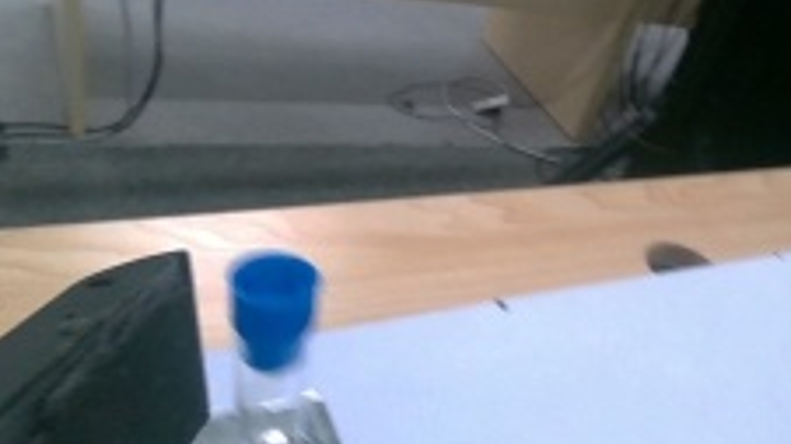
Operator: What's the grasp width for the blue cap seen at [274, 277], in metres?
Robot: 0.015 m
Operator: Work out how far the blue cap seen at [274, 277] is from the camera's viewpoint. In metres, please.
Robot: 0.143 m
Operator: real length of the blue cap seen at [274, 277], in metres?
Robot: 0.022 m
